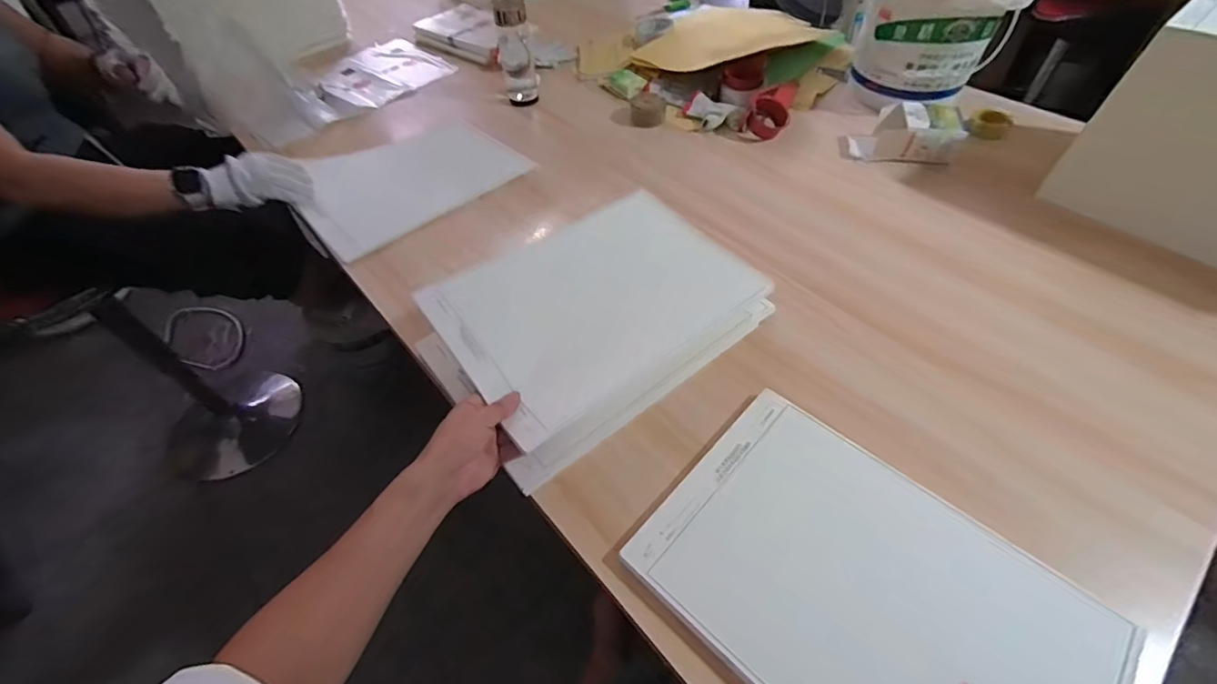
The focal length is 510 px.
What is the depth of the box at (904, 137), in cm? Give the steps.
Opposite edges: (841, 138), (961, 142)
Physical span ≈ 20.2 cm
Span in the image = √((961 − 841)² + (142 − 138)²) = 120 px
Distance = focal length × physical span ÷ span in the image = 510 × 20.2 ÷ 120 = 85.8 cm
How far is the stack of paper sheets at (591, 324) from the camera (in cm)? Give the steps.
Opposite edges: (505, 469), (768, 279)
Physical span ≈ 39.9 cm
Span in the image = √((768 − 505)² + (469 − 279)²) = 324 px
Distance = focal length × physical span ÷ span in the image = 510 × 39.9 ÷ 324 = 62.8 cm
